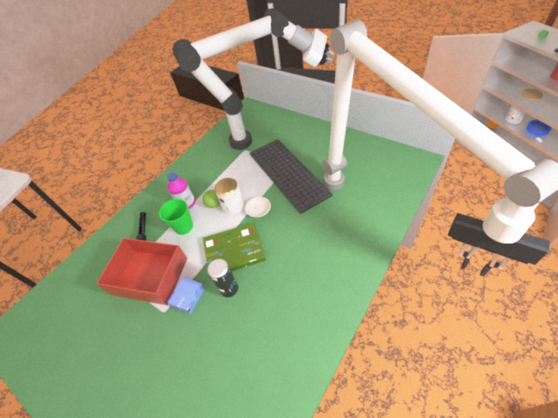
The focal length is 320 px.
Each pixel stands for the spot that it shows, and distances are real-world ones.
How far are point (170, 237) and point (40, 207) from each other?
5.351ft

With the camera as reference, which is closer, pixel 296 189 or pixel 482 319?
pixel 296 189

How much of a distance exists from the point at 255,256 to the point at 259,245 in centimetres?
3.9

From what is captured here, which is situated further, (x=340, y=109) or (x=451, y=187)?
(x=451, y=187)

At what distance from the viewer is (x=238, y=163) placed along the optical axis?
1.239m

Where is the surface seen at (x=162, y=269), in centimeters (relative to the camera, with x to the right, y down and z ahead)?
(-35.4, 18.4, 98.4)

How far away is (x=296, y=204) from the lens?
1.064m

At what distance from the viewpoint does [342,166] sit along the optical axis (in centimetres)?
103.1

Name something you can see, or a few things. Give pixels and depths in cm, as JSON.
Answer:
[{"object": "keyboard", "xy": [291, 176], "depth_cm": 114.0}, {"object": "can", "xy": [229, 196], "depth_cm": 100.9}, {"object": "bin", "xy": [144, 271], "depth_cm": 98.7}]

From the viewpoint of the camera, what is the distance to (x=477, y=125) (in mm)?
532

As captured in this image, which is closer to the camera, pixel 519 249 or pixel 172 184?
pixel 519 249

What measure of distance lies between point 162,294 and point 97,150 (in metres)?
2.001

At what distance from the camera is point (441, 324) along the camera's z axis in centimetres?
139.6

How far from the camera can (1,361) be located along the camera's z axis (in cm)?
86.9

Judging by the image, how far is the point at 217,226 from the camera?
106.3cm

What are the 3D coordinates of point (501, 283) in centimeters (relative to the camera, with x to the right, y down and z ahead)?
(101.6, 34.2, 147.2)

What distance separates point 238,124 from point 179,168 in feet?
0.948

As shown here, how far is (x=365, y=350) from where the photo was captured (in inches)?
53.88
